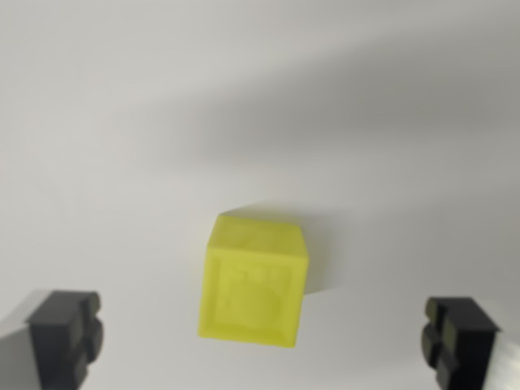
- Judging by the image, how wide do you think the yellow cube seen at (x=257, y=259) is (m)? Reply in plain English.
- Maybe 0.053m.
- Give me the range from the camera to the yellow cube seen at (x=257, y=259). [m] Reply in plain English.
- Roughly 0.215m from the viewpoint.
